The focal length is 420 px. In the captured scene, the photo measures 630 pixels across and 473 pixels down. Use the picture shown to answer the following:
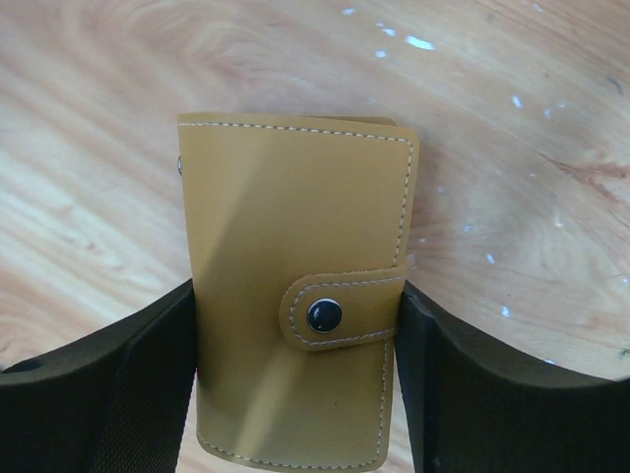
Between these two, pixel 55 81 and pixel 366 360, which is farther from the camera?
pixel 55 81

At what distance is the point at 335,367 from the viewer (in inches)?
4.70

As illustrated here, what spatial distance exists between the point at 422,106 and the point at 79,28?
133mm

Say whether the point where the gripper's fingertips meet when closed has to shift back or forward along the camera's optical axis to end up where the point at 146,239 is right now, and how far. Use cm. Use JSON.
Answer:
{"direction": "forward", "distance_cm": 2.4}

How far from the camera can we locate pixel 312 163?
110 millimetres

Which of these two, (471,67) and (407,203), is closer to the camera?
(407,203)

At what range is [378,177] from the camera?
0.114 meters

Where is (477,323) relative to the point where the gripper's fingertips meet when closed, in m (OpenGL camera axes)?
(0.066, -0.014, -0.009)

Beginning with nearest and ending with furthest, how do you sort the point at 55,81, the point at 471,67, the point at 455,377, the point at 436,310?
the point at 455,377, the point at 436,310, the point at 471,67, the point at 55,81

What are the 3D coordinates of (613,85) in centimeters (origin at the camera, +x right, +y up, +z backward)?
(9.7, 4.9, -13.5)

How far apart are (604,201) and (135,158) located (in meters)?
0.173

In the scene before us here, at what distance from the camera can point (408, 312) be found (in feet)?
0.390

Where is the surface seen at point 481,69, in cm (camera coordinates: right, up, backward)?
(5.6, 5.6, -14.0)

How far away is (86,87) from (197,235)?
0.092m

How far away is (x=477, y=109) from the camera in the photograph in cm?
14.3

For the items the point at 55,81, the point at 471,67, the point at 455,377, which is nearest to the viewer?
the point at 455,377

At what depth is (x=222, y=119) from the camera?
0.111m

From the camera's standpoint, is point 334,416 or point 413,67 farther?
point 413,67

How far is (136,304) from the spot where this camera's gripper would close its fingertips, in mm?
78

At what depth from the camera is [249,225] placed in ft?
0.368

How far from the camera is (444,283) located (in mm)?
157

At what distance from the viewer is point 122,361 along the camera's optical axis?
3.24 inches

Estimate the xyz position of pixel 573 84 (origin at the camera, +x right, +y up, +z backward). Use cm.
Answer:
(8.5, 5.0, -13.7)

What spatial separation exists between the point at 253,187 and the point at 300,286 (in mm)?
29

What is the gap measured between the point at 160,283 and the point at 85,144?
64 mm

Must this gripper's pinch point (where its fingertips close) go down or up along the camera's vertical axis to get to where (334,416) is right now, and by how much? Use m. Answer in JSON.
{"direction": "down", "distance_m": 0.033}

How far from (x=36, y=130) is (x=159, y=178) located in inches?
2.23
